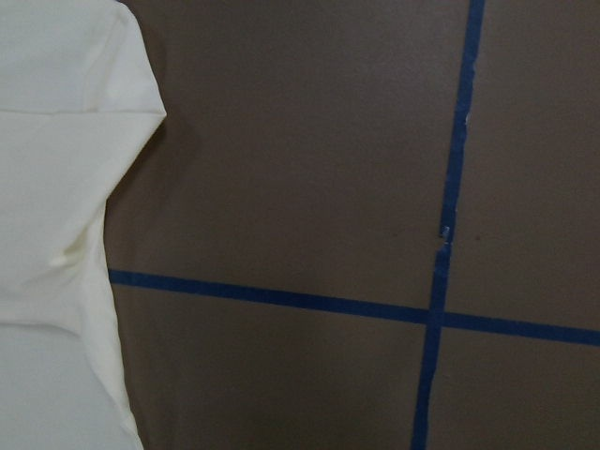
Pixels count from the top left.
> 70 cm: is point (364, 147) farther than that from the camera? True or false?
false
> How far away does point (68, 296) sit from the point where this was shot in cm? Digits only.
29.9
> Tell me how far into the scene point (158, 155) sits, measured from the camera. Give it in cm. Digits only.
30.5
> Give me the depth of point (497, 315). Give it in cm. Digits only.
28.9
> How distant is point (68, 296) from point (364, 147) in cm? Digits only.
22.8
> Between point (428, 112) and point (158, 155), what's the distance in cm? Digits only.
18.9
> Tell me the distance from the viewpoint to point (428, 112). Give it in cm. Digits only.
29.6
